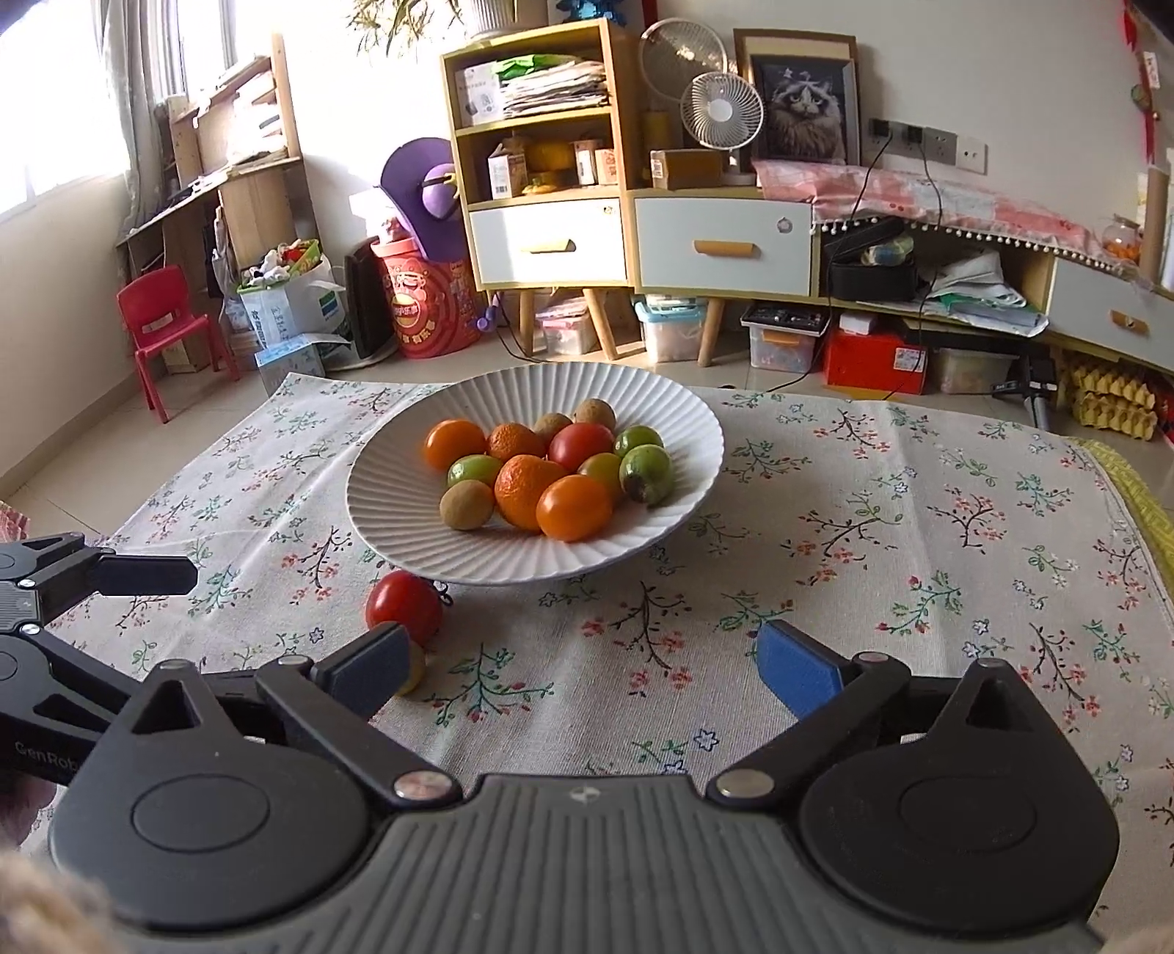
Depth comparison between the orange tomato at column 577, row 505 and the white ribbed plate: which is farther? Of the orange tomato at column 577, row 505 and the white ribbed plate, the camera is farther from the white ribbed plate.
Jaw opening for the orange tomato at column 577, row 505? The physical width of the orange tomato at column 577, row 505 comes out to 3.5 centimeters.
